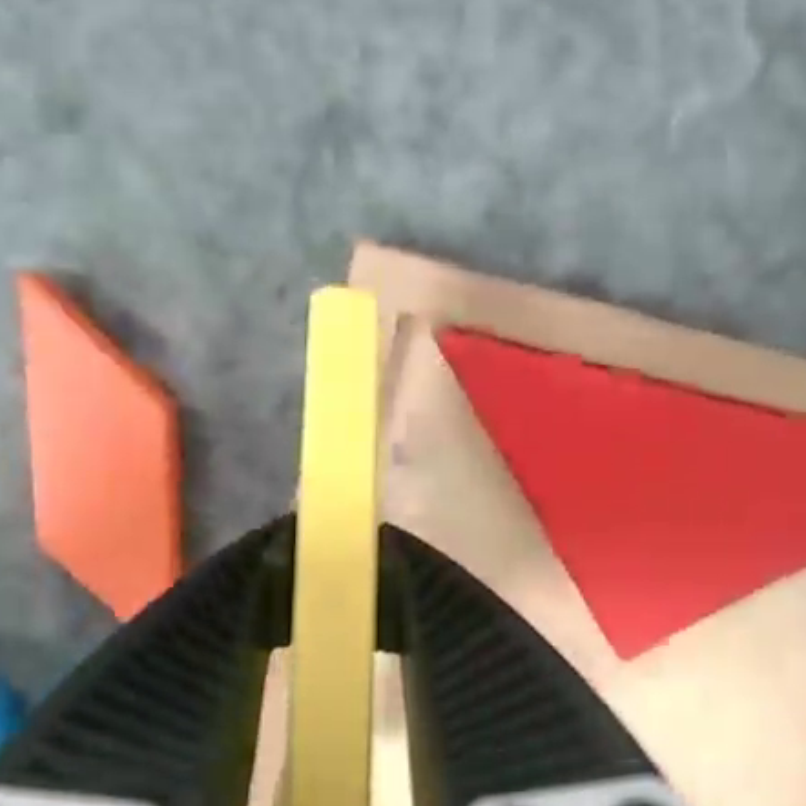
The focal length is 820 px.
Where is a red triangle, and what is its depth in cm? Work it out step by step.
Position in the image: (651, 487)
Edges: (635, 656), (704, 393)
Apparent span = sqrt((704 - 635)**2 + (656 - 393)**2) = 272 px
Physical span ~ 4.8 cm
Depth = focal length * physical span / apparent span = 820 * 4.8 / 272 = 14.5 cm
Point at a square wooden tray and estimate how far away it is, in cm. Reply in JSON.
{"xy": [423, 290], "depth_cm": 14.0}
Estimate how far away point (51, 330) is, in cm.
14.6
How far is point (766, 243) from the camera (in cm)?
14.4
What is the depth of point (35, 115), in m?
0.149
